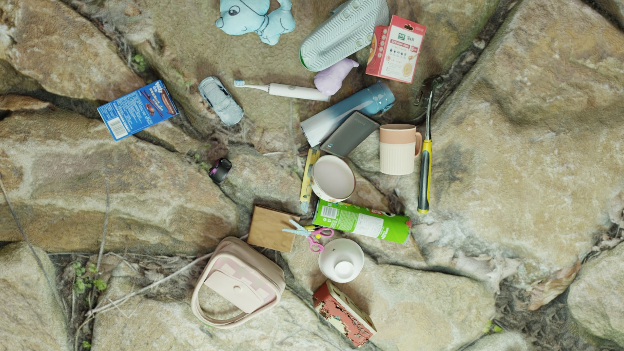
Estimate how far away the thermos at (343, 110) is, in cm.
102.0
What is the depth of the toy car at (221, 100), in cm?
101.2
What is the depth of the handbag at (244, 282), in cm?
110.8
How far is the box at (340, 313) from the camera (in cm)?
112.9
